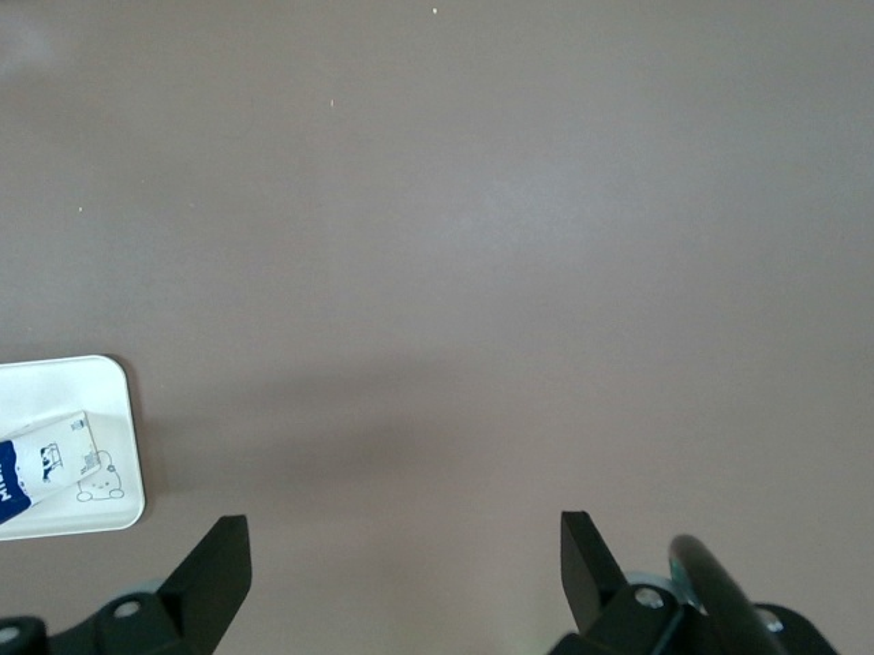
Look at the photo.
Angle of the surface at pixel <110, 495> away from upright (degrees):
89
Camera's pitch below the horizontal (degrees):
84
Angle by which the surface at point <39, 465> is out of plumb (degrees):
1
